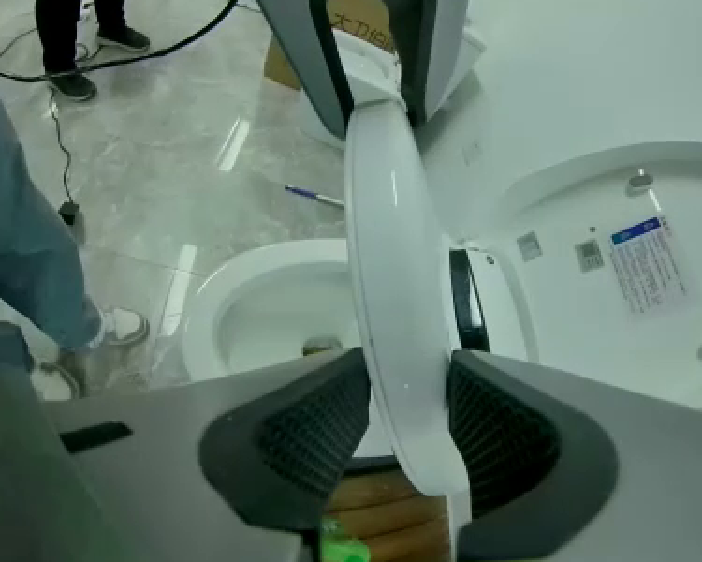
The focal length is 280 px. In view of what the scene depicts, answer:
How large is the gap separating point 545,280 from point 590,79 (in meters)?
0.544

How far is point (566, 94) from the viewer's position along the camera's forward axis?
49.1 cm

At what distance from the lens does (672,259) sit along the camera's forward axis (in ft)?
0.811

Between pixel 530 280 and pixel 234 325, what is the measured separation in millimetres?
532

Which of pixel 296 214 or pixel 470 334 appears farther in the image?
pixel 296 214

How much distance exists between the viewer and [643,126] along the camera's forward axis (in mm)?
316

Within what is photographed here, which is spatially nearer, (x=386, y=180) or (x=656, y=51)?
(x=386, y=180)

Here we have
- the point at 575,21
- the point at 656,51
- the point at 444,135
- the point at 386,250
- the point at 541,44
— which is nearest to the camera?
the point at 386,250

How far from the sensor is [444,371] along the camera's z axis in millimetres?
115

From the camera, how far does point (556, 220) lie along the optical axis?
16.00 inches

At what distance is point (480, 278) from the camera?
497 mm

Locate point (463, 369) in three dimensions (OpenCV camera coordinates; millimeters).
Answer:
(41, 35, 103)

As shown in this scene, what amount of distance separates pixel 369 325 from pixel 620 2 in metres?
0.987

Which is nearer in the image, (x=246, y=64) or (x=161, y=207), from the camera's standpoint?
(x=161, y=207)

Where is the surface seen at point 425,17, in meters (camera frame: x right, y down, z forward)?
(0.032, -0.129, 0.099)

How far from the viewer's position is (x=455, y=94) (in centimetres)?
98.5

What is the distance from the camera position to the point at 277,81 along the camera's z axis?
1223mm

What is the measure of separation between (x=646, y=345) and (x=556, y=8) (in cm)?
103.2

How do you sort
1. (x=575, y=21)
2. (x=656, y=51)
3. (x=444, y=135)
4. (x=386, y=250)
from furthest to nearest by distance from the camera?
1. (x=444, y=135)
2. (x=575, y=21)
3. (x=656, y=51)
4. (x=386, y=250)

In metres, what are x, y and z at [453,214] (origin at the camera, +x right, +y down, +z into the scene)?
(0.353, -0.224, 0.916)

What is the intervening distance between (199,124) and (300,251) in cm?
87.6

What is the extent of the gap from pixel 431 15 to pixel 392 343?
155mm

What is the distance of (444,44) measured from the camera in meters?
0.106
